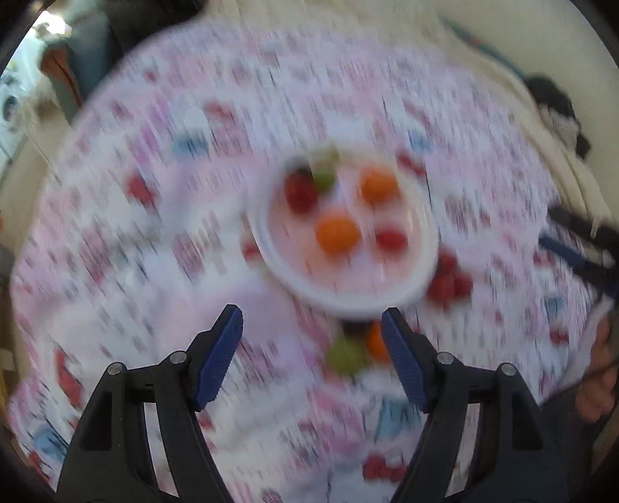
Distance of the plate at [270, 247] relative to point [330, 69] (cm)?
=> 38.4
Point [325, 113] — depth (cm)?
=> 29.8
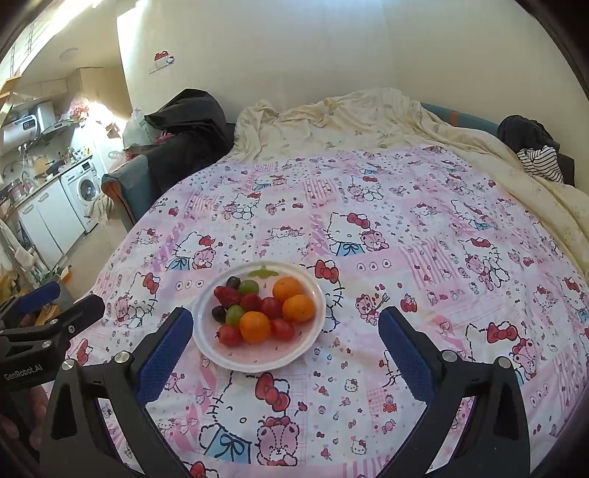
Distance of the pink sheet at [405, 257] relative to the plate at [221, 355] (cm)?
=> 32.1
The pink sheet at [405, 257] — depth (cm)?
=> 34.2
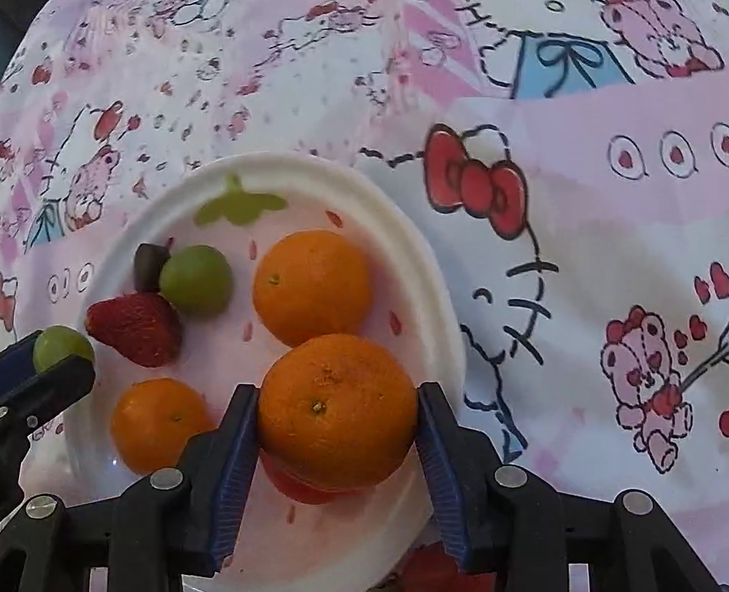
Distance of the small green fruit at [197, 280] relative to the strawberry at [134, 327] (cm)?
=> 3.7
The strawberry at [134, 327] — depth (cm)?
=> 17.6
